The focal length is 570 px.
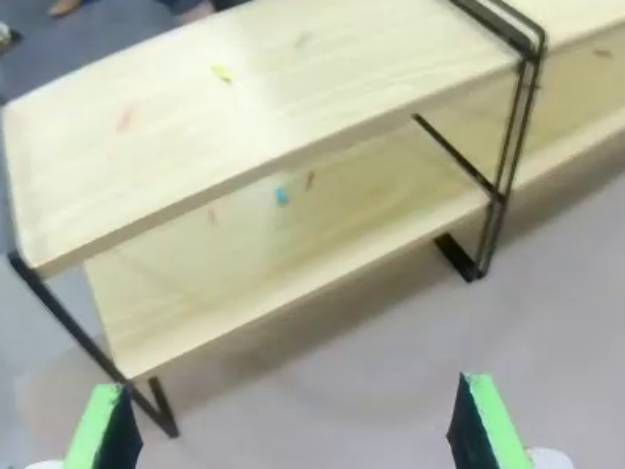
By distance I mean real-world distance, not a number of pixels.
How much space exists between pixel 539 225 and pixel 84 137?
579 millimetres

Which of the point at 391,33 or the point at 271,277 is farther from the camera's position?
the point at 271,277

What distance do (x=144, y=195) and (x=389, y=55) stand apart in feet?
0.70

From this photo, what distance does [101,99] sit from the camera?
0.43 meters

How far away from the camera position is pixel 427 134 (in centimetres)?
62.7

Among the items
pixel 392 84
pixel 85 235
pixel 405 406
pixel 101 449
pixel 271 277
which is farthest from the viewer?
pixel 405 406

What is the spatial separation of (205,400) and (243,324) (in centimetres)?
17.3

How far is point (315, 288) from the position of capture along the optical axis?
522 millimetres

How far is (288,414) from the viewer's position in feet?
2.00

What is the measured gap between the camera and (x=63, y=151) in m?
0.40

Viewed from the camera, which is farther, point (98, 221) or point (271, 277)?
point (271, 277)

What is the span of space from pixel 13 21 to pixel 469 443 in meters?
3.58

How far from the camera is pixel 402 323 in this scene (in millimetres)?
665

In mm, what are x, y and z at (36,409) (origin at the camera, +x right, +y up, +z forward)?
(-338, -217, 625)

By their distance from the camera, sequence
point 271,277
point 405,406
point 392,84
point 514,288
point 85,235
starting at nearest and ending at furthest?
point 85,235 < point 392,84 < point 271,277 < point 405,406 < point 514,288

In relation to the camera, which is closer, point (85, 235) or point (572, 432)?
point (85, 235)

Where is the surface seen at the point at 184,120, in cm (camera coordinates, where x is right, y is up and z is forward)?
(-9.2, 8.3, 40.4)

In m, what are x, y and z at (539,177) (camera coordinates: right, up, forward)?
(0.243, 0.062, 0.580)

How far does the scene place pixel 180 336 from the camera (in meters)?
0.50

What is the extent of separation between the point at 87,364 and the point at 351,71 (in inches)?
19.09

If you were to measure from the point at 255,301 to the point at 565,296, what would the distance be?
39.7 centimetres

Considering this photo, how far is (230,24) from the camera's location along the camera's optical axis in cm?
47.3

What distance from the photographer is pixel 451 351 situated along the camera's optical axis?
2.094 ft
